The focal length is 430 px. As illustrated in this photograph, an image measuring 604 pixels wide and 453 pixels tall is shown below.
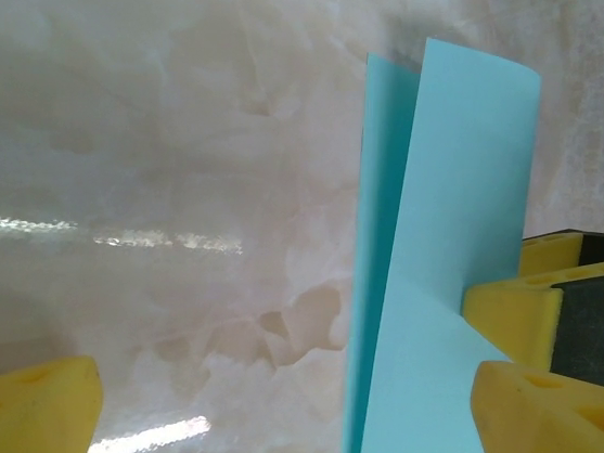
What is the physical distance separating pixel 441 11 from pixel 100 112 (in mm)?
173

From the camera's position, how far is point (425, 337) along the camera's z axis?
0.179m

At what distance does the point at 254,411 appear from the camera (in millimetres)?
141

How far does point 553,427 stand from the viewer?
69 millimetres

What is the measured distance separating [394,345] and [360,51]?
0.118 m

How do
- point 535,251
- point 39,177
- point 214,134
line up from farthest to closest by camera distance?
point 535,251 > point 214,134 > point 39,177

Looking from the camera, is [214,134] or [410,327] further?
[410,327]

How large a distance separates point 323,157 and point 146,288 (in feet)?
0.255

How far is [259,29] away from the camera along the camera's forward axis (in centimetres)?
13.1

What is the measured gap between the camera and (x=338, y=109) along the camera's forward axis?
0.159m

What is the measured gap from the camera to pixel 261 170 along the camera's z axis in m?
0.136

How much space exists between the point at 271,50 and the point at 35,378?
0.362 feet

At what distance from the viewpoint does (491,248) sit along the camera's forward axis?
7.16 inches

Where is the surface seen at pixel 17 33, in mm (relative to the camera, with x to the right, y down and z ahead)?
(-60, -41, 87)

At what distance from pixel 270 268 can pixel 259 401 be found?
0.045 metres

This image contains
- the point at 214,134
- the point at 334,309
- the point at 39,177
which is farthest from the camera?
the point at 334,309

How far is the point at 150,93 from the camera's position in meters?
0.108

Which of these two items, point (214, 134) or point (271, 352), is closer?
point (214, 134)

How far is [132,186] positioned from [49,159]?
0.020 m

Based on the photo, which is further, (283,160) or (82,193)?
(283,160)

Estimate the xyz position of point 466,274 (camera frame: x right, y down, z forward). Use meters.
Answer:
(0.067, 0.020, 0.176)

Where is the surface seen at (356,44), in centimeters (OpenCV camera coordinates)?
(2.1, -6.9, 16.3)

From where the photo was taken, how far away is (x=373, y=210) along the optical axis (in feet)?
0.586
